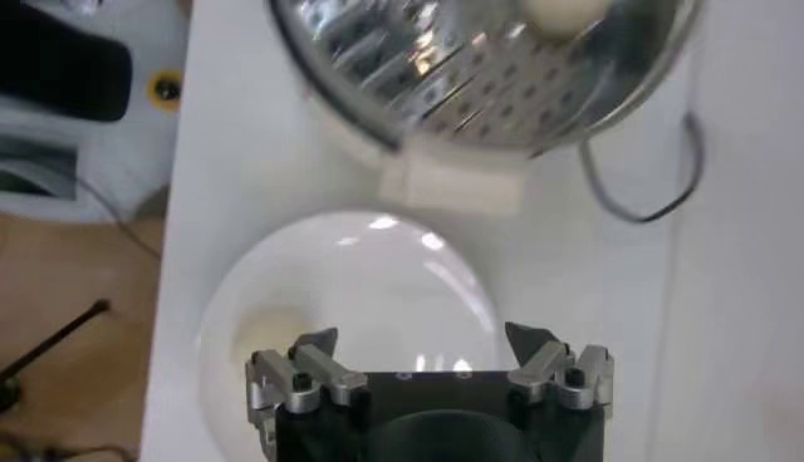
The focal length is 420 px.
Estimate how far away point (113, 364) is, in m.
1.066
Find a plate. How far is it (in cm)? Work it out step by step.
Pixel: (356, 271)
Edge pixels: (200, 373), (469, 267)
Apparent size = √((469 − 200)² + (373 − 267)²) = 289 px
Actual size ≈ 28.9 cm
Depth = focal length × actual size / apparent size = 420 × 28.9 / 289 = 42.0 cm
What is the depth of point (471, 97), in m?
0.316
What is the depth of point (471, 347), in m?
0.461
